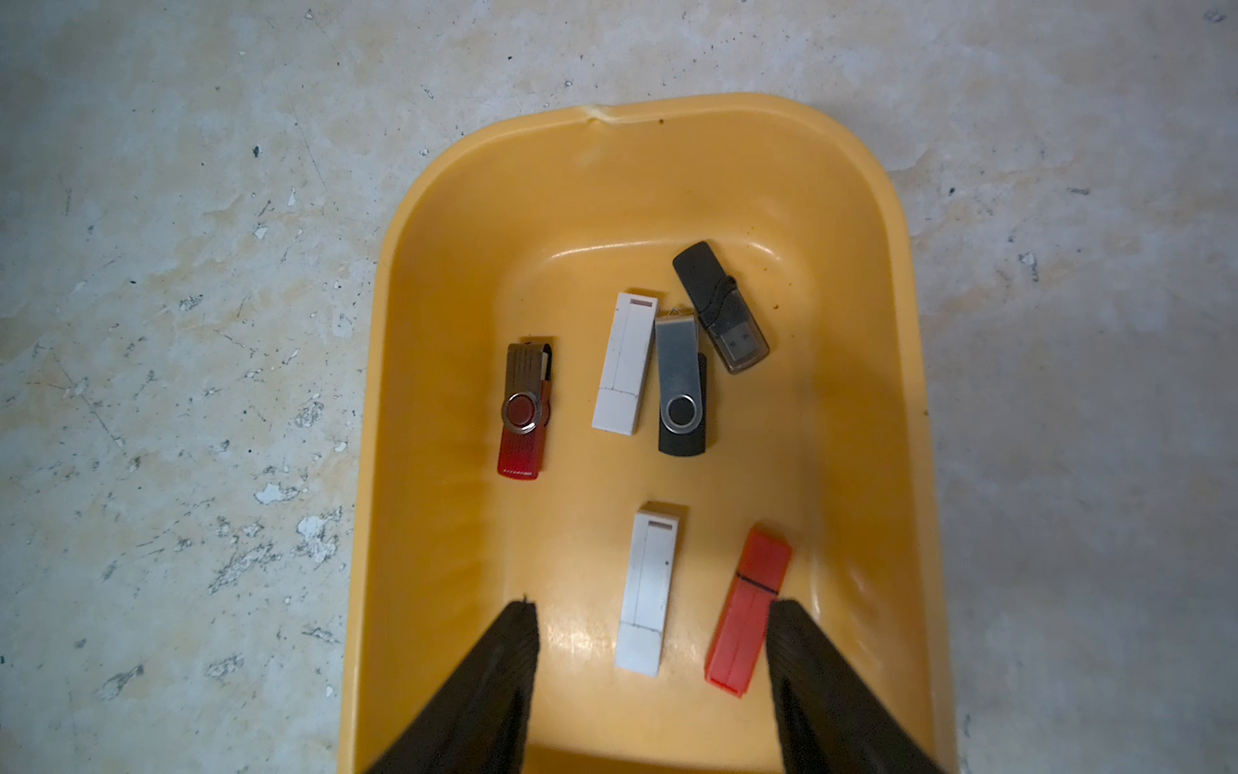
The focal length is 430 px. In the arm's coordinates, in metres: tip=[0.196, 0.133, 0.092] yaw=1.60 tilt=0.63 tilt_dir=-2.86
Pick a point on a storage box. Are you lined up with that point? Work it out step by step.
Storage box: at (603, 168)
Spot straight below the gripper: (678, 549)
Offset right in the picture ≈ -0.023 m
Offset up in the picture ≈ 0.131 m
Picture right, in the arm's axes = (cos(yaw), sin(yaw)) = (cos(1.60), sin(1.60)) = (-0.029, 1.000)
Picture up, in the arm's axes = (-sin(yaw), cos(yaw)) = (-1.000, -0.029)
Move = offset right · picture right + offset up · picture up = -0.023 · (-0.029, 1.000) + 0.131 · (-1.000, -0.029) = (-0.130, -0.027) m
New position = tip + move = (0.196, 0.133) + (-0.130, -0.027) = (0.066, 0.106) m
Length of the move = √((-0.130)² + (-0.027)²) = 0.133 m
Lined up (within 0.02 m)? 0.133 ≥ 0.02, so no
